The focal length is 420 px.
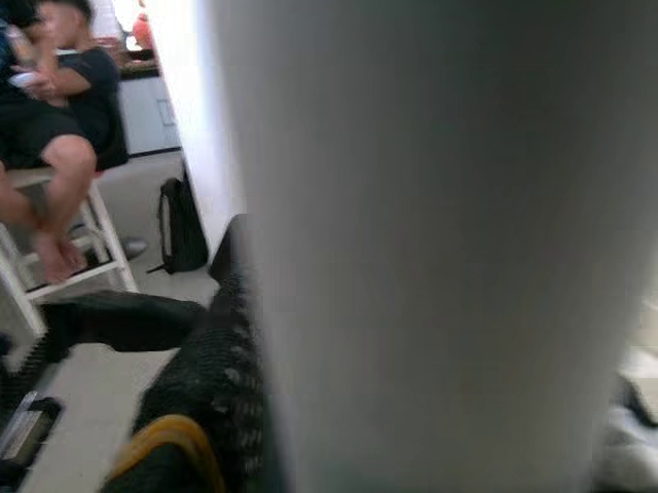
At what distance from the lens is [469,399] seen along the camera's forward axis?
63mm

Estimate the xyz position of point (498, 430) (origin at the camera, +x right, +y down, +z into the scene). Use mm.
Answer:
(26, 30, 66)

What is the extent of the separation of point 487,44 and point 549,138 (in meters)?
0.012

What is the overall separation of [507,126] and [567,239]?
0.67 inches

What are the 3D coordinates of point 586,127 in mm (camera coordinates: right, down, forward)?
(28, -13, 45)

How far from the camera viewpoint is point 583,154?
0.047 meters

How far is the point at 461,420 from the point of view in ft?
0.214

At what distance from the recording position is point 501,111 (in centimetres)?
4.3

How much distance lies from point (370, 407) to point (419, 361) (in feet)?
0.043

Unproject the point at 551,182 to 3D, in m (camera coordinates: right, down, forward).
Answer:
(0.025, -0.007, 0.047)

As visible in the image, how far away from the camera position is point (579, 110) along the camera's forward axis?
0.145 feet

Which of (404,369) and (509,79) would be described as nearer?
(509,79)

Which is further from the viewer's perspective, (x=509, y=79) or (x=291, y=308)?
(x=291, y=308)

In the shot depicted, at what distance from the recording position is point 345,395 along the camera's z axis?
0.069 meters

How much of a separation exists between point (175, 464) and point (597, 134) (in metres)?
0.090

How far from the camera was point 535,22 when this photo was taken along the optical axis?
1.62 inches

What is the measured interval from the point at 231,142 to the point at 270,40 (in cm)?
1.8

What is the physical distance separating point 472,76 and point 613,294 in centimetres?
3.8

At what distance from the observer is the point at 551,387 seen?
6.4 cm

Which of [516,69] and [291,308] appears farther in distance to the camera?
[291,308]

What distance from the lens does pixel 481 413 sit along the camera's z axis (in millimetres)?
64
